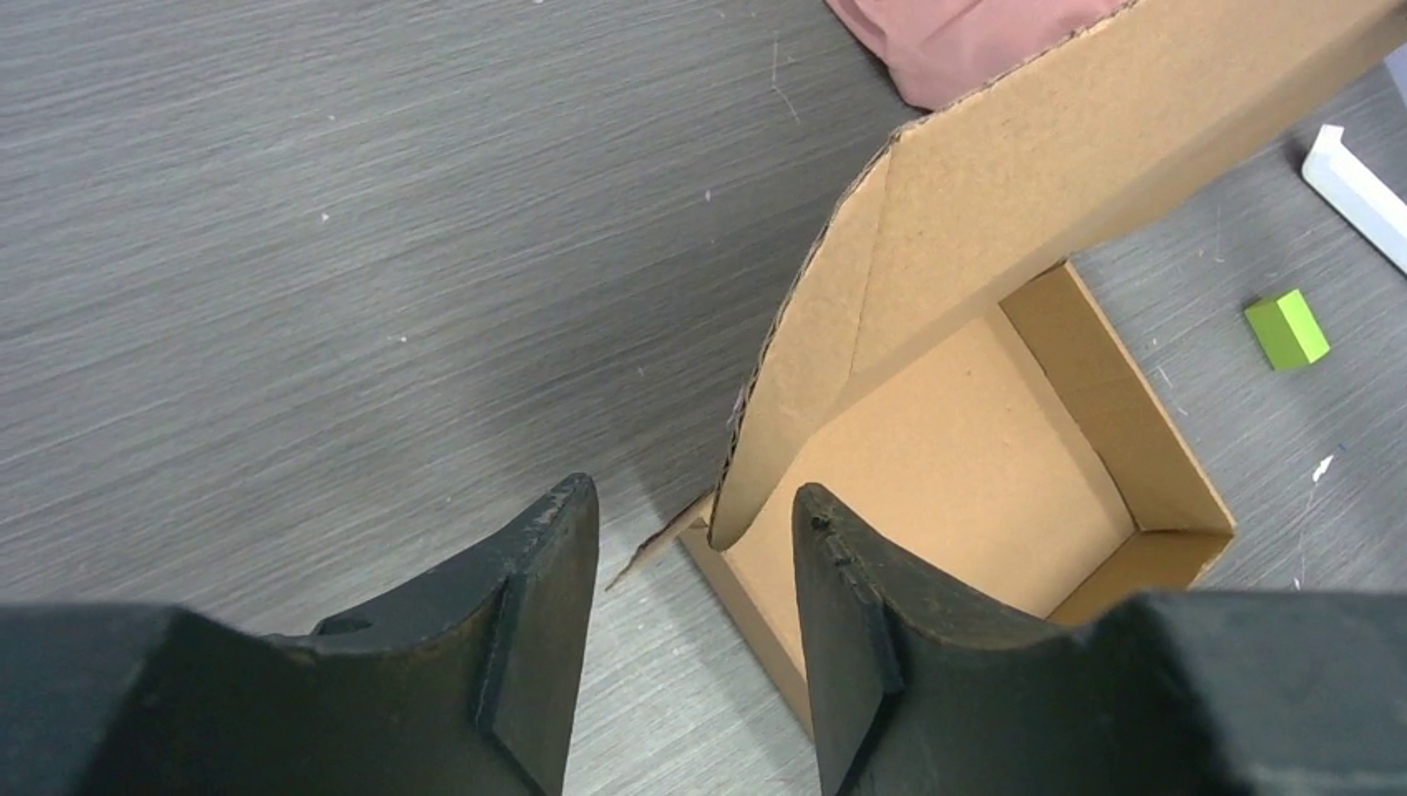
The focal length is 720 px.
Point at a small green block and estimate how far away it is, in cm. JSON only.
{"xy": [1281, 319], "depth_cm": 49.9}
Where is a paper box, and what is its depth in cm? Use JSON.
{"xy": [949, 397], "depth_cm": 43.6}
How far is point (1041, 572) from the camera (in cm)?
43.4
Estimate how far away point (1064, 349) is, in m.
0.434
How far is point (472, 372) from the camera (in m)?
0.363
